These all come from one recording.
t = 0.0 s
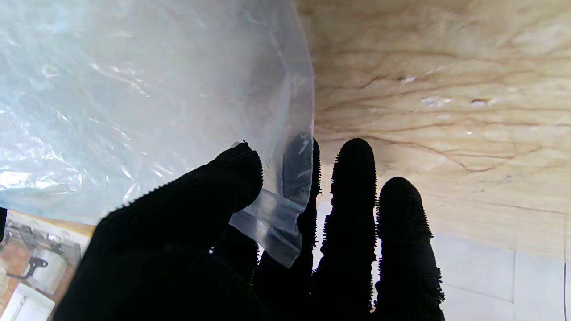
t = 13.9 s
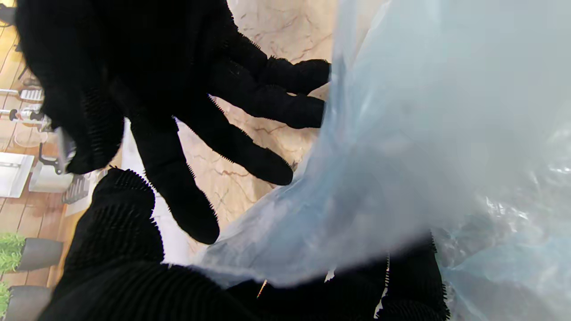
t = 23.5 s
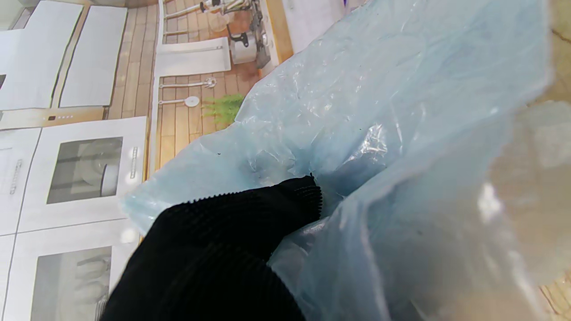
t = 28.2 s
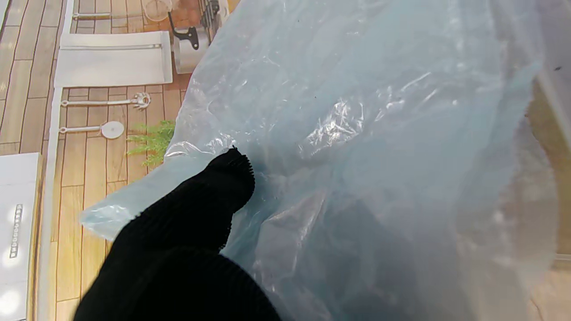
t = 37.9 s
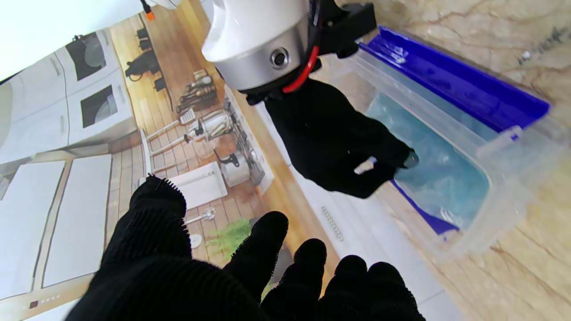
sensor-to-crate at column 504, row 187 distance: 0.131 m.
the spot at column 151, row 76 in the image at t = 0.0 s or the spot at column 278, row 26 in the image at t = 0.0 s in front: The spot at column 278, row 26 in the image at t = 0.0 s.
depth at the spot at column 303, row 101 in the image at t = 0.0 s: 0.101 m.
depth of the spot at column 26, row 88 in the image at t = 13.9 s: 0.555 m.
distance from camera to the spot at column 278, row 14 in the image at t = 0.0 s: 0.071 m.
